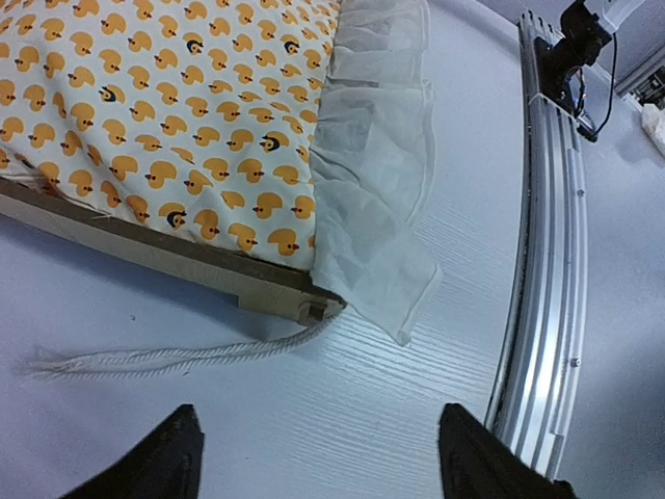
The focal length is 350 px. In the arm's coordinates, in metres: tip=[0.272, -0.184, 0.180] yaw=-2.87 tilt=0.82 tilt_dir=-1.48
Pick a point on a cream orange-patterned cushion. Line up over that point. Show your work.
Cream orange-patterned cushion: pixel (164, 148)
Spot straight below the gripper: (279, 391)
Gap right in the picture ≈ -0.086 m
Gap up in the picture ≈ 0.143 m
Picture right, in the arm's axes = (cos(yaw), sin(yaw)) = (cos(-2.87), sin(-2.87)) = (-0.963, -0.268)
Picture up, in the arm's axes = (-sin(yaw), cos(yaw)) = (0.268, -0.963)
Move = gap right · picture right + gap up · picture up = -0.086 · (-0.963, -0.268) + 0.143 · (0.268, -0.963) = (0.121, -0.115) m
New position = tip + move = (0.272, -0.184) + (0.121, -0.115) = (0.393, -0.299) m
Length of the move = √(0.121² + (-0.115)²) = 0.167 m
Lined up before the move (within 0.02 m)? 0.167 ≥ 0.02, so no
